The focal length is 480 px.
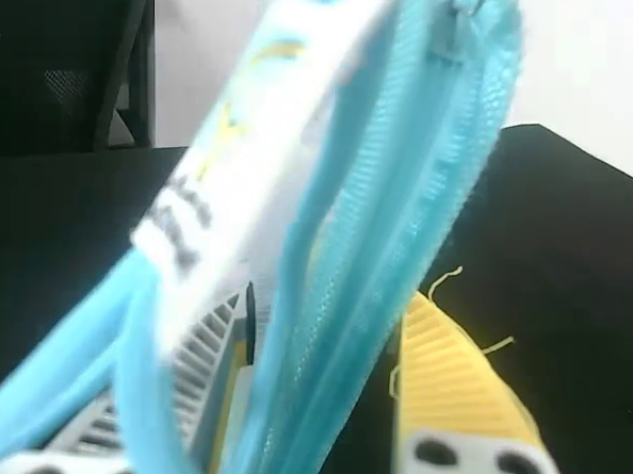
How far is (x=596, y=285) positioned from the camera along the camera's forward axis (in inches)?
16.93

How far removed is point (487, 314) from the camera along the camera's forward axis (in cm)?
37.7

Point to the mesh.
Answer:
(403, 197)

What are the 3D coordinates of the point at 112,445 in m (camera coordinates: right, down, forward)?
(-0.033, 0.034, 0.078)

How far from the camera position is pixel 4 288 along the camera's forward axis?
319mm

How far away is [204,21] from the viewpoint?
4.774 feet

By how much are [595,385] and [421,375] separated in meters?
0.296

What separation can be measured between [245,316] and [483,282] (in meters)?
0.335

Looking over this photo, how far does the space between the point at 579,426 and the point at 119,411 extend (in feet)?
0.983

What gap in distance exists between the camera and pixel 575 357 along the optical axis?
350 millimetres

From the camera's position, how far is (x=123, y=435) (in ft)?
0.263

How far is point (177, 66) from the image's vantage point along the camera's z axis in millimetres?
1506

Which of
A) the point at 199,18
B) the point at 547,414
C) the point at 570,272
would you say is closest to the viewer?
the point at 547,414

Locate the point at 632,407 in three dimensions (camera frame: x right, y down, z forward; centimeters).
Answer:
(20.4, 11.0, 31.8)

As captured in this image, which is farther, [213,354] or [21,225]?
[21,225]

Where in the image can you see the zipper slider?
(456, 5)

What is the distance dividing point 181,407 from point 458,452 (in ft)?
0.160

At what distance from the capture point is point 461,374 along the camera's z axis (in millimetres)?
94

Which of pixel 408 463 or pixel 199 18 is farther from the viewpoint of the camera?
pixel 199 18
